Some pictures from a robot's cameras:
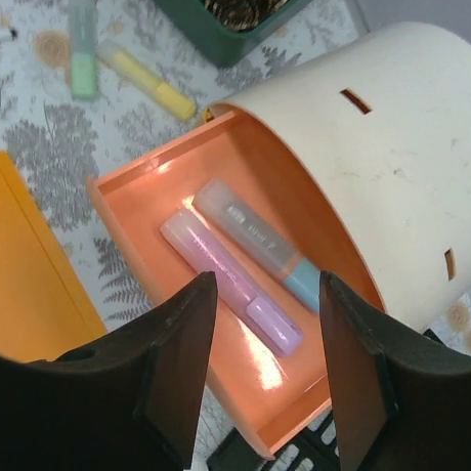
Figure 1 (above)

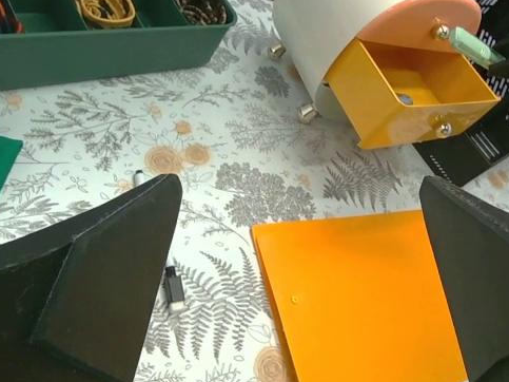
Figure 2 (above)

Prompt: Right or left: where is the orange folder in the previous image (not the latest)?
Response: Left.

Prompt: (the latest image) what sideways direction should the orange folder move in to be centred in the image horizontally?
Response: Left.

